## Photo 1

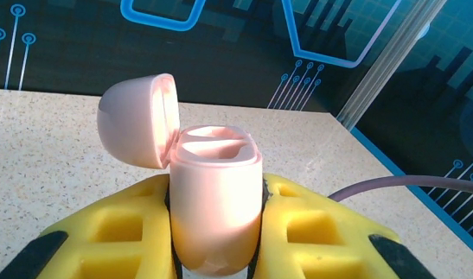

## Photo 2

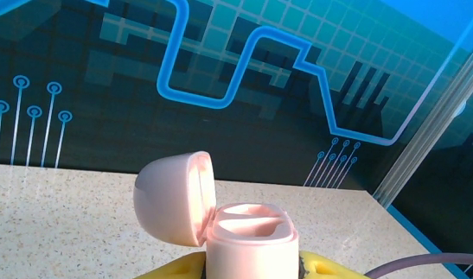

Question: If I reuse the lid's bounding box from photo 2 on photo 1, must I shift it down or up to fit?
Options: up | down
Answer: up

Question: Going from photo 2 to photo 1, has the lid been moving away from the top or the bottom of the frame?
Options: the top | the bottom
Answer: the bottom

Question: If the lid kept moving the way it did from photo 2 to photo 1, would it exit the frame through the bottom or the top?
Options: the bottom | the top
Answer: the top

